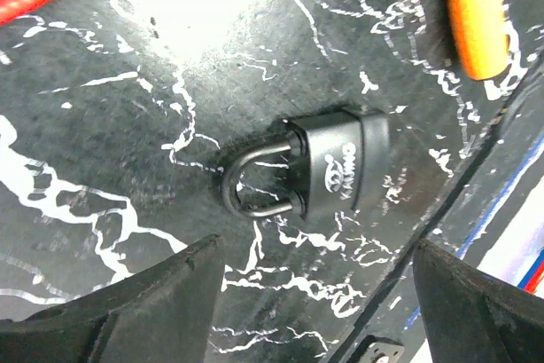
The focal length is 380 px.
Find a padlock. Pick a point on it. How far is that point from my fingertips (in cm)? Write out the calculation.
Where the fingertips would meet: at (317, 244), depth ≈ 14.9 cm
Padlock: at (334, 144), depth ≈ 18.6 cm
Ahead = object depth - fingertip depth = 18.6 - 14.9 = 3.7 cm
Right of the fingertips ≈ 0.8 cm
Down from the fingertips ≈ -4.4 cm
Straight-line distance = √(ahead² + right² + down²) = √(3.7² + 0.8² + (-4.4)²) = 5.8 cm
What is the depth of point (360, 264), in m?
0.29
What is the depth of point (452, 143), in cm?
28.8
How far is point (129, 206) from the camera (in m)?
0.17
